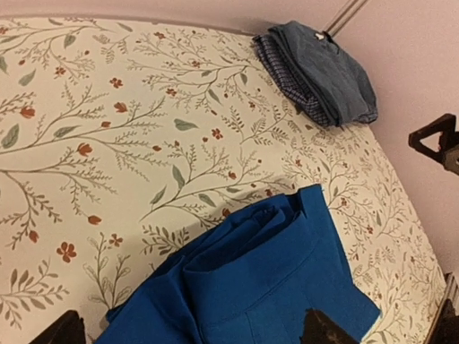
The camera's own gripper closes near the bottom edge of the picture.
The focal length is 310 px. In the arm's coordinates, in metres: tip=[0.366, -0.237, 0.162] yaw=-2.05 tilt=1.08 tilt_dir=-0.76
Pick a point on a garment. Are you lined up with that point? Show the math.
Garment: at (267, 304)
Where the gripper would land if lowered straight down: (112, 334)
Gap right in the picture: about 0.124 m
Gap up in the picture: about 0.027 m
Picture right, in the arm's axes = (cos(yaw), sin(yaw)) = (cos(-2.05), sin(-2.05)) = (-0.461, -0.887)
Picture up, in the arm's axes = (-sin(yaw), cos(yaw)) = (0.887, -0.461)
Move = gap right * picture right + gap up * picture up = 0.124 * (-0.461, -0.887) + 0.027 * (0.887, -0.461) = (-0.033, -0.122) m
New position = tip + move = (0.366, -0.237) + (-0.033, -0.122) = (0.333, -0.359) m
Length of the move = sqrt((-0.033)^2 + (-0.122)^2) = 0.126 m
Lined up (within 0.02 m)? 0.126 >= 0.02, so no
